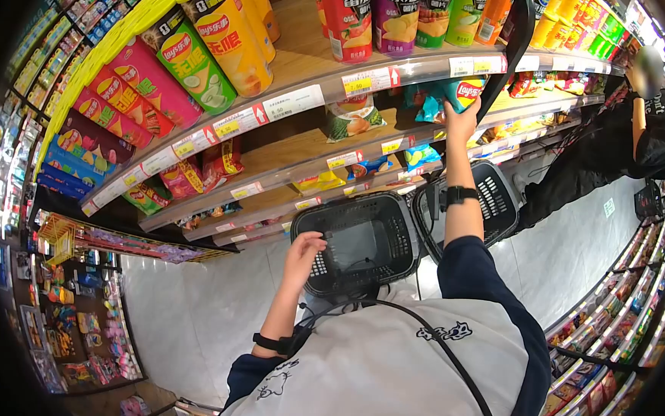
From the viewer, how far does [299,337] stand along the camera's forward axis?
1.037 feet

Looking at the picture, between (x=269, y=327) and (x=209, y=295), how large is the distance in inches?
55.59

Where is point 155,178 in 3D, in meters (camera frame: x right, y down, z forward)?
(-0.538, -0.077, 0.558)

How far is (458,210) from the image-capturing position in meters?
0.368

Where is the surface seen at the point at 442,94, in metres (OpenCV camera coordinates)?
(0.244, -0.250, 0.436)

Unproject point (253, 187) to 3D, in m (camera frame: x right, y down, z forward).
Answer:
(-0.215, -0.053, 0.612)

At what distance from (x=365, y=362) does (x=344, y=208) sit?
35.45 inches

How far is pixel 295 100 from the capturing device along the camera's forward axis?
33.7 centimetres

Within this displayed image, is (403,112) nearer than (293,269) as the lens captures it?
No

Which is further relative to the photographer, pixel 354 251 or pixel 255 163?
pixel 354 251

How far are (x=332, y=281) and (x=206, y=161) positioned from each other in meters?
0.900

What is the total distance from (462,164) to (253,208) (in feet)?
2.422

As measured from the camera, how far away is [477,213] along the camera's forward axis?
1.166 ft

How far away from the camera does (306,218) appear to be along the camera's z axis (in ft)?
3.493

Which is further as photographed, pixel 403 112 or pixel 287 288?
pixel 403 112

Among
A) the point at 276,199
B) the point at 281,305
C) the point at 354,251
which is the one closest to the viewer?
the point at 281,305

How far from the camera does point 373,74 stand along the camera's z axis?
32.2 centimetres

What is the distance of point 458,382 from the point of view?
0.134 meters

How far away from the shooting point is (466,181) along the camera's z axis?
0.377m

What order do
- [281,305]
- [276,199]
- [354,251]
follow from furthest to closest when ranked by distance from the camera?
[354,251] → [276,199] → [281,305]

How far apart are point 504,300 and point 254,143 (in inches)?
29.56

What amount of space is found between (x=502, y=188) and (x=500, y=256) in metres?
0.534

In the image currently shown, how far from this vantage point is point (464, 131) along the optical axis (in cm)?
40.1
